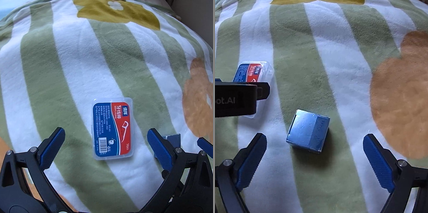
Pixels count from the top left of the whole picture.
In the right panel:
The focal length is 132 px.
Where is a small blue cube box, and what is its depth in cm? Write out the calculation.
Position in the image: (308, 131)
Edges: (290, 125), (326, 136)
Size in pixels = sqrt((326 - 290)^2 + (136 - 125)^2) = 38 px
Physical size ≈ 3.8 cm
Distance = focal length * physical size / size in pixels = 132 * 3.8 / 38 = 13.2 cm
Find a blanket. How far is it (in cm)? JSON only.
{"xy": [356, 38], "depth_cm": 19.4}
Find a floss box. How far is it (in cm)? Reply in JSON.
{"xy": [253, 72], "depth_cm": 16.2}
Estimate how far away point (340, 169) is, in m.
0.133
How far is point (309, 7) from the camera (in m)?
0.212
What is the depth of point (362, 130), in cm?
15.2
